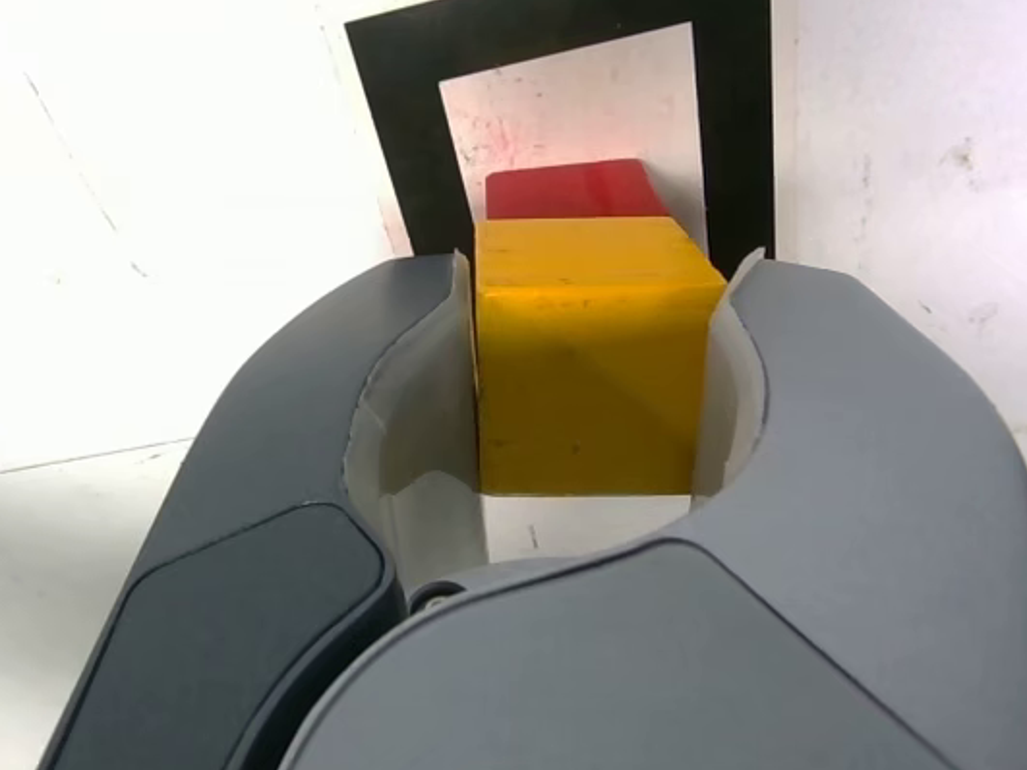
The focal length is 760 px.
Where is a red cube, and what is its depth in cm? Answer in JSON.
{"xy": [573, 190], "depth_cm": 18.0}
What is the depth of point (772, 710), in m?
0.051
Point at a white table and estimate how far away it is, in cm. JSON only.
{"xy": [144, 120], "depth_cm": 18.8}
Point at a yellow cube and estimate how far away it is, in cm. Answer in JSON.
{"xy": [592, 366], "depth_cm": 10.9}
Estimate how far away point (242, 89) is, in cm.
18.4
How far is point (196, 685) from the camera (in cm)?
6.0
